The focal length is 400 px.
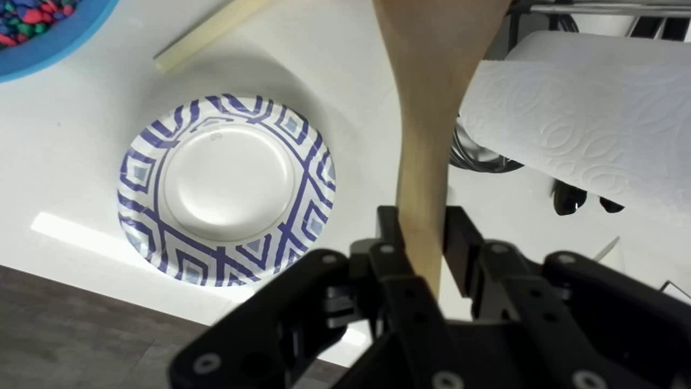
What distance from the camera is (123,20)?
240 millimetres

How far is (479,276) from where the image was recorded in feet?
0.42

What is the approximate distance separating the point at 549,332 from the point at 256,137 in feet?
0.85

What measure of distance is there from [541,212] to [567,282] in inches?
16.75

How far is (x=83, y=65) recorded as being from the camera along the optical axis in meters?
0.24

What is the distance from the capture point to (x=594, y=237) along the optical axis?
1.893 ft

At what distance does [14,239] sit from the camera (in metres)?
0.27

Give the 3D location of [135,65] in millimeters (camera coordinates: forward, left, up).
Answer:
(253, 136, 83)

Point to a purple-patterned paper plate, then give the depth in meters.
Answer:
(227, 259), 0.316 meters

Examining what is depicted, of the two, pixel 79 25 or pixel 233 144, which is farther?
pixel 233 144

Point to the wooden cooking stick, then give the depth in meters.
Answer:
(426,124), 0.160 meters

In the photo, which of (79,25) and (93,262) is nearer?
(79,25)

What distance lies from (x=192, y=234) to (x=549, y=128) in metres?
0.27

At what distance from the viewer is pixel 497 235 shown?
48.3 cm

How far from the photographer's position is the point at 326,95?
31.6cm

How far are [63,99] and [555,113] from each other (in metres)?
0.31

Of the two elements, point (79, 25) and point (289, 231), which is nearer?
point (79, 25)

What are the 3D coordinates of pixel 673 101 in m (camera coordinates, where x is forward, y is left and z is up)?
(0.198, -0.162, 0.047)

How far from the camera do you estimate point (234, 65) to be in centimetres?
27.8
